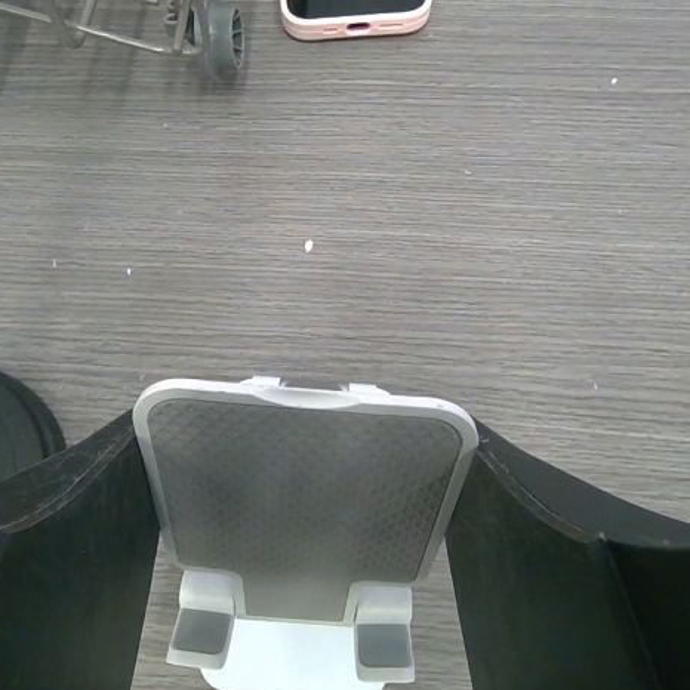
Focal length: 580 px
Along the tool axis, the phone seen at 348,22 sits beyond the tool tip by 223 millimeters.
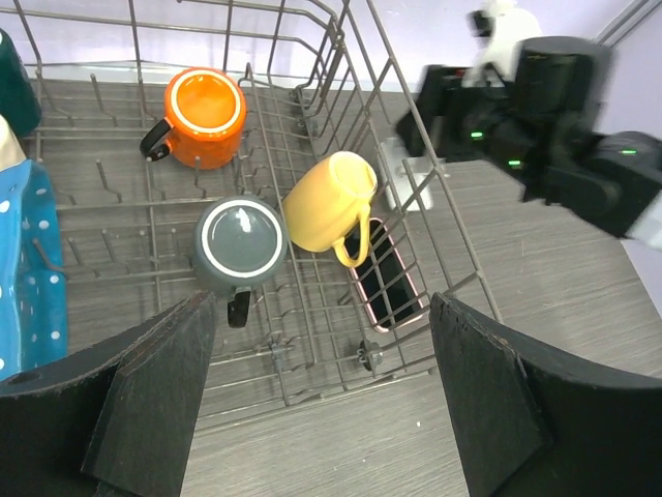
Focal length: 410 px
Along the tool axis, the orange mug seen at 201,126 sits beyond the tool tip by 283 millimeters.
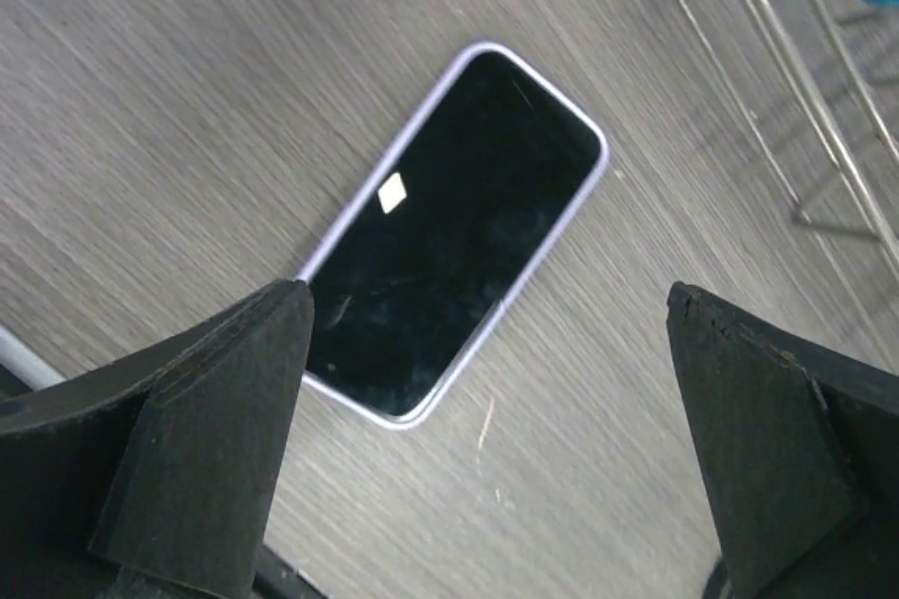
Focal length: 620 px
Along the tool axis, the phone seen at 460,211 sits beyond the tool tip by 80 millimeters.
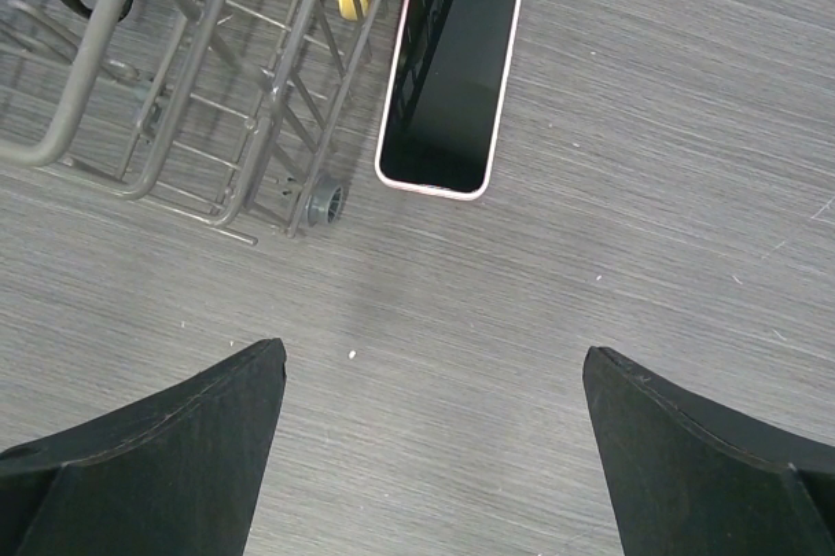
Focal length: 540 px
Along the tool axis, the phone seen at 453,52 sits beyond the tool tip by 264 millimeters.
